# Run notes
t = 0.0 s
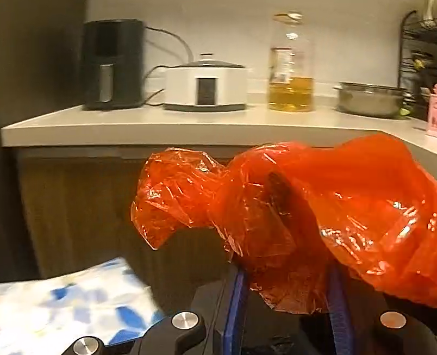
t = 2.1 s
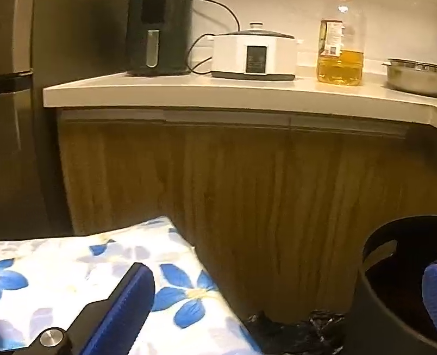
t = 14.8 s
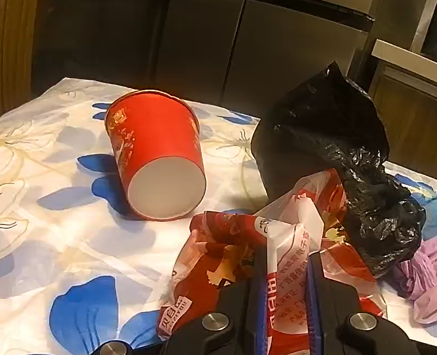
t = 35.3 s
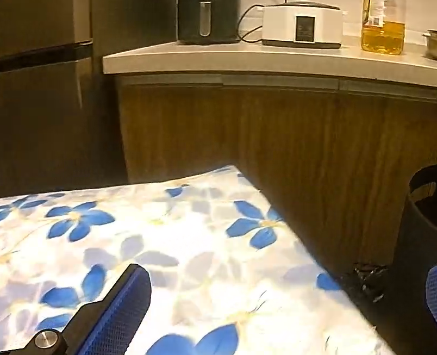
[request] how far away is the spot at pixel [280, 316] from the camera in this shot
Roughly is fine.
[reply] Somewhere near 11 inches.
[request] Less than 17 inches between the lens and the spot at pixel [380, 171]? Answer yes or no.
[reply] no
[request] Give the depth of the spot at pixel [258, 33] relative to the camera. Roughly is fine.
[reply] Looks like 47 inches.
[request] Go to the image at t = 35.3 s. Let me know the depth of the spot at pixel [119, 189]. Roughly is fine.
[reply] It's roughly 20 inches from the lens.
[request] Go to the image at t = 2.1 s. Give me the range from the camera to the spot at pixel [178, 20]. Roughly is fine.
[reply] 41 inches, roughly.
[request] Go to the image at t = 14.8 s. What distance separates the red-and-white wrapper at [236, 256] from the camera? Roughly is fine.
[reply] 5 inches from the camera.
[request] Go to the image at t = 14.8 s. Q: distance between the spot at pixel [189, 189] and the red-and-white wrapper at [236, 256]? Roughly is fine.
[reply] ~4 inches
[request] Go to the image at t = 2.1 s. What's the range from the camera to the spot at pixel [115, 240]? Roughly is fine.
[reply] Roughly 17 inches.
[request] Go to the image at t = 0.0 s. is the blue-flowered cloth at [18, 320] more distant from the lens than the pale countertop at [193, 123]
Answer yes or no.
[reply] no
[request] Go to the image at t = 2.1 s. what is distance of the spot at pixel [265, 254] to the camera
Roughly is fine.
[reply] Estimated at 34 inches.
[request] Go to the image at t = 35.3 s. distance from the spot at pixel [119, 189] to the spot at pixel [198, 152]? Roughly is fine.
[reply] ~18 inches
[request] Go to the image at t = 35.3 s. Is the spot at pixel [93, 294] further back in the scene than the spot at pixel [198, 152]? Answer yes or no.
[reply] no
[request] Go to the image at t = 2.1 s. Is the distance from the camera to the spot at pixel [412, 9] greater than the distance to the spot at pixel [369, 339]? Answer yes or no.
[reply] yes
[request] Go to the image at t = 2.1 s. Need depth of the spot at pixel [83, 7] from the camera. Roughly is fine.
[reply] It's about 35 inches away.
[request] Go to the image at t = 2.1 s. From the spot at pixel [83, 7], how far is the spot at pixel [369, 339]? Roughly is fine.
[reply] I get 43 inches.
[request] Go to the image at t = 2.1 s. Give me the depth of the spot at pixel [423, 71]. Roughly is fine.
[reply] Approximately 36 inches.
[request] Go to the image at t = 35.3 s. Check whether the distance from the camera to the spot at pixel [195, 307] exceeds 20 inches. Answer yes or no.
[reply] no
